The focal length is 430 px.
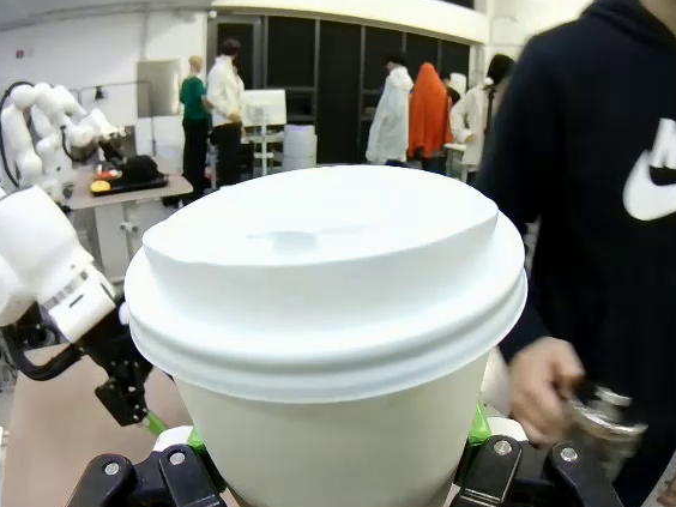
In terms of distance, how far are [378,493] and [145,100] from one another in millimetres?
6251

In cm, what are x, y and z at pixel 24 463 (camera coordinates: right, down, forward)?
(-47.4, 31.3, 48.3)

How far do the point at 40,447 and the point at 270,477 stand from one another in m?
0.674

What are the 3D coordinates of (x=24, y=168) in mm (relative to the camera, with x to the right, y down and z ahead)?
(-1395, -401, 1578)

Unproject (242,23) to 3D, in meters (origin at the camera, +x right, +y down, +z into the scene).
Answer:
(-1.320, -3.287, 5.535)

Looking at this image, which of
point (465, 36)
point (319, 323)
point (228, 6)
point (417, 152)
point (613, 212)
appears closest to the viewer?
point (319, 323)

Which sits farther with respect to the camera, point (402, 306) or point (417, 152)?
point (417, 152)

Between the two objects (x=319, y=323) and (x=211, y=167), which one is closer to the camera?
(x=319, y=323)

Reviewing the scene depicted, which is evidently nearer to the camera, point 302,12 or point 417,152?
point 417,152

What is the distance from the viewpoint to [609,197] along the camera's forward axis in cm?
39.3

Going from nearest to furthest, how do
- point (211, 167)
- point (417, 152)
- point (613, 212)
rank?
point (613, 212) < point (417, 152) < point (211, 167)

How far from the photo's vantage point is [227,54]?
12.522 feet

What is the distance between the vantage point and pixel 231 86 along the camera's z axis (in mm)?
3887

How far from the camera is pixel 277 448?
0.077 meters

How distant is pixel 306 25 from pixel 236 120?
2883mm

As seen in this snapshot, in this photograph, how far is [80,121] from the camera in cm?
189.8

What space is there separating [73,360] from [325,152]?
6.343 meters

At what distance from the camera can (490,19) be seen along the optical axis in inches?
257.15

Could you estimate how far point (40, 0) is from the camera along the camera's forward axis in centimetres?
358.5

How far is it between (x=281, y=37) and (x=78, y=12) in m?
2.929

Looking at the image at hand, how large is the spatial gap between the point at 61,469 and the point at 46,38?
19.714 ft

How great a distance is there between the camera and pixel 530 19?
5841 millimetres

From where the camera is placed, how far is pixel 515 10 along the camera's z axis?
6.025 meters
